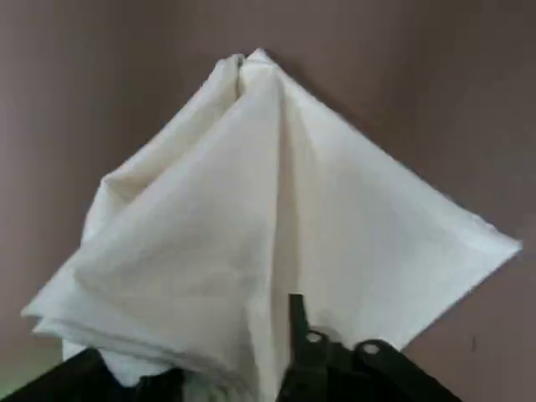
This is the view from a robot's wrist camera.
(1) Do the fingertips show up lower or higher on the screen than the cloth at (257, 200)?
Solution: lower
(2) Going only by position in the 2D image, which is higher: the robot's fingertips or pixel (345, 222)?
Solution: pixel (345, 222)
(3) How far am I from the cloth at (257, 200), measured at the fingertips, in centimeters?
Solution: 5.5 cm
